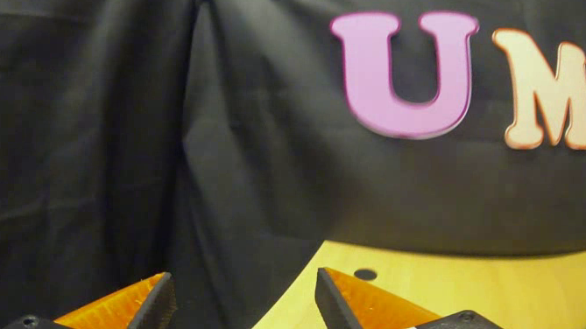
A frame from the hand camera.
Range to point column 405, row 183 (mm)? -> Roughly 587 millimeters.
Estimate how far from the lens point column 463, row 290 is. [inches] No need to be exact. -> Roughly 17 inches.
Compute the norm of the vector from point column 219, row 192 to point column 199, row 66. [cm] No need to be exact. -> About 38 centimeters apart.
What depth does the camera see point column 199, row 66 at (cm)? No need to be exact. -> Roughly 65 centimeters.
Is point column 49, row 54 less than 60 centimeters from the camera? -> yep
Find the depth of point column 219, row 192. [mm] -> 710 millimeters, roughly.
